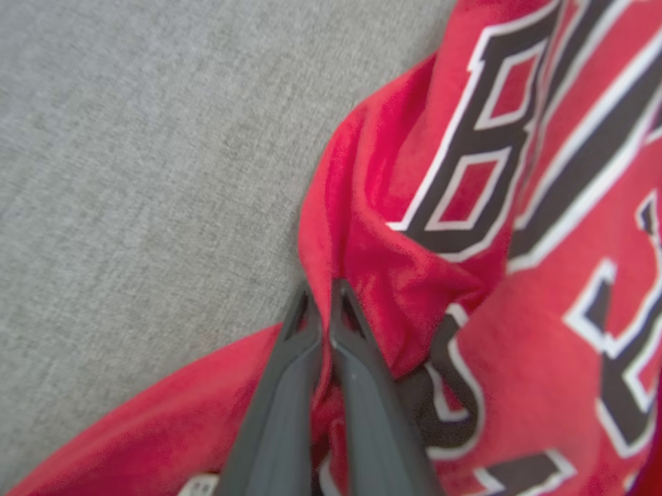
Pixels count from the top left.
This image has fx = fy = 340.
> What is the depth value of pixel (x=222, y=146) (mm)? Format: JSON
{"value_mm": 103}
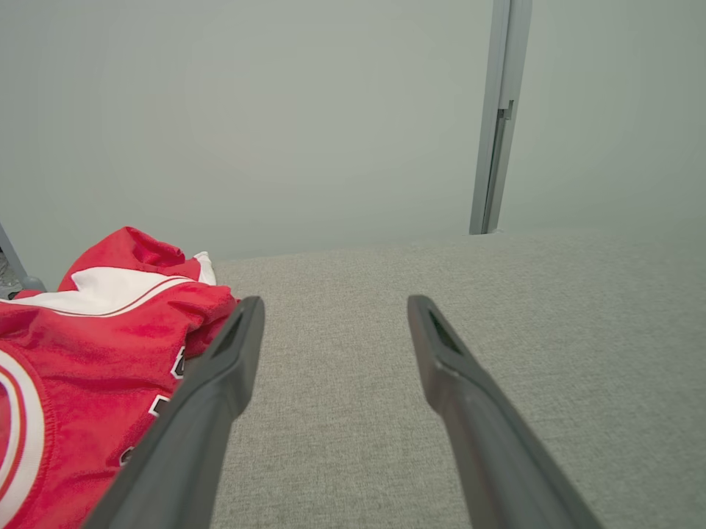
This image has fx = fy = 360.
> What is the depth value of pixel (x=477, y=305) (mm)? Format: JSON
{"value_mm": 326}
